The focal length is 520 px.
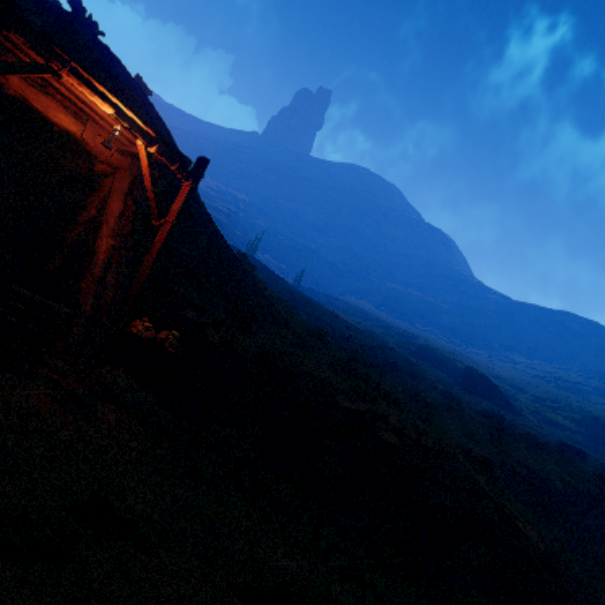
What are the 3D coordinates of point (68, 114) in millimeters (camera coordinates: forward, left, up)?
(10577, 4982, 4052)

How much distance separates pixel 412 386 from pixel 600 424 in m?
40.8

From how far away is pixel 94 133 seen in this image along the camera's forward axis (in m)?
11.1

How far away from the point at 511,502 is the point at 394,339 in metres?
52.4

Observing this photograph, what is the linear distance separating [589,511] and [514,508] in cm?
972

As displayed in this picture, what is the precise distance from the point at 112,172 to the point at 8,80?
3140mm

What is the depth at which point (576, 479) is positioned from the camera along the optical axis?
2146 centimetres

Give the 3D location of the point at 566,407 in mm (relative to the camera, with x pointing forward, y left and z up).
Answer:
(65838, -32197, -12161)

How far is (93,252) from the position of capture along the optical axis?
1130cm

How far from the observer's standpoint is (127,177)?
12.0m

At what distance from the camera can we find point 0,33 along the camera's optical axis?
8.23m

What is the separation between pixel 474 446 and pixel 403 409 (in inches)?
177

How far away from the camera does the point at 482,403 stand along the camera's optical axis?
47639mm

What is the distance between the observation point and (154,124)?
14.9 metres

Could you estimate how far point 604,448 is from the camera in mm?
56400

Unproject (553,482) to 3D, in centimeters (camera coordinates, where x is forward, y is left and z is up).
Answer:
(2010, -915, -631)

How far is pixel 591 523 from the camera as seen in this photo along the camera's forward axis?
62.3 feet

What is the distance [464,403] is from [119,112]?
33875 mm
